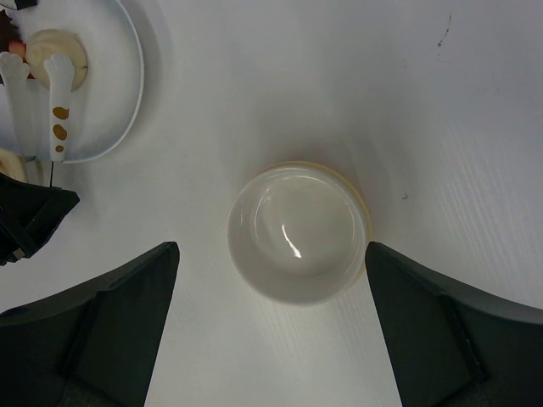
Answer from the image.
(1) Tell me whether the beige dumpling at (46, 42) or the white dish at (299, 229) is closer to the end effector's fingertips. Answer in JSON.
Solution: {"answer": "white dish"}
